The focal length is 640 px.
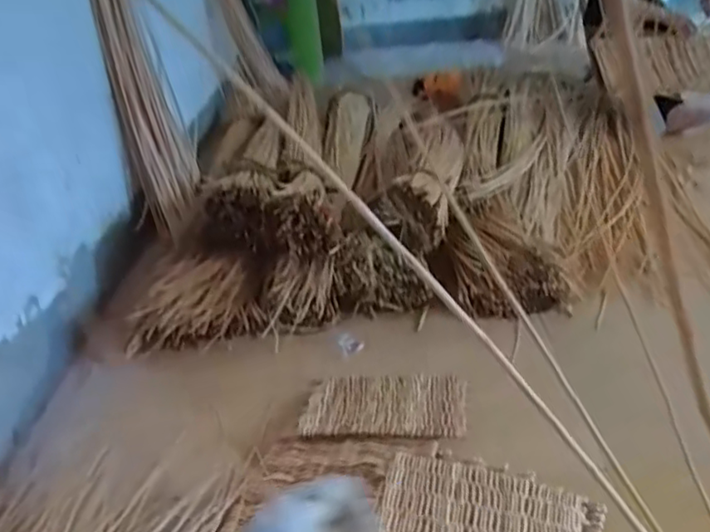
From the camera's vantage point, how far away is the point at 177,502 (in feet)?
3.83

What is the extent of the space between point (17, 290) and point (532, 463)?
1.11m

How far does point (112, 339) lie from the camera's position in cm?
156.7

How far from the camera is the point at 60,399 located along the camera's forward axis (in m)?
1.40

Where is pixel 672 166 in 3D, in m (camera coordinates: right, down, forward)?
(1.103, -0.344, 2.236)

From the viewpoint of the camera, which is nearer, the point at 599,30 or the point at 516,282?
the point at 516,282

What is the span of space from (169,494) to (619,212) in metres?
1.53

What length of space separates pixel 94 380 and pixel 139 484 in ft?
1.05

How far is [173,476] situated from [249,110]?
6.194ft

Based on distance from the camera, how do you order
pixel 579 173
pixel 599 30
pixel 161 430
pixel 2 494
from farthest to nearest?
pixel 599 30, pixel 579 173, pixel 161 430, pixel 2 494

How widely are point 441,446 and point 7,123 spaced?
950mm

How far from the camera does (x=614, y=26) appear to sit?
2.60 metres

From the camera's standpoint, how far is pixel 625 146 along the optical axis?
239.4 cm

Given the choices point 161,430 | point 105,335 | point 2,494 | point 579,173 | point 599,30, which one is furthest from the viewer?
point 599,30

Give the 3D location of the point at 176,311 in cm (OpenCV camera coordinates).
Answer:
(-41.5, 10.7, 149.3)

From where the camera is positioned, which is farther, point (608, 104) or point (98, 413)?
point (608, 104)

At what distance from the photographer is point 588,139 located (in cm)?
250.1

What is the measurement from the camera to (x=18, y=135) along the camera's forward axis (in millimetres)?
1169

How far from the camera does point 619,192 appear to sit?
6.913ft

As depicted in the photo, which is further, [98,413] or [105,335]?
[105,335]

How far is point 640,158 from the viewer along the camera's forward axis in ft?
7.55

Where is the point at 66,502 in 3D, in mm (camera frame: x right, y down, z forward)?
(-528, 433, 1161)

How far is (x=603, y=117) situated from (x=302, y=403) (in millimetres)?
1924
